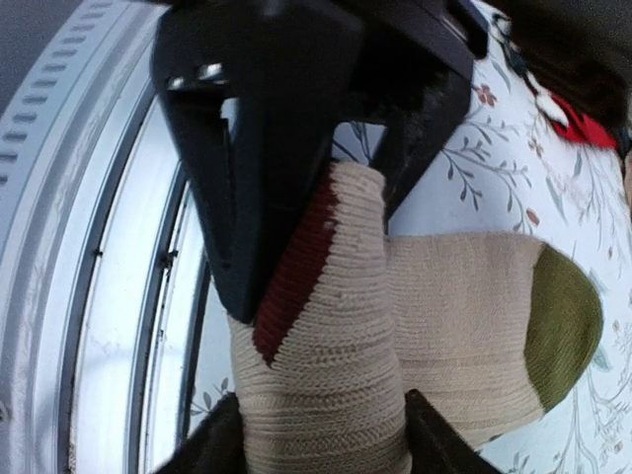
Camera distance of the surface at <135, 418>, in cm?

About 9 centimetres

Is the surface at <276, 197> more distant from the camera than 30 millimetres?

Yes

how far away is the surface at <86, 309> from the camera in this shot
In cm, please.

About 10 centimetres

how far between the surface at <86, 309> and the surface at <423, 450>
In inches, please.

About 5 inches

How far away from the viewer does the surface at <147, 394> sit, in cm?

About 10 centimetres

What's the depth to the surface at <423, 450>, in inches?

About 3 inches

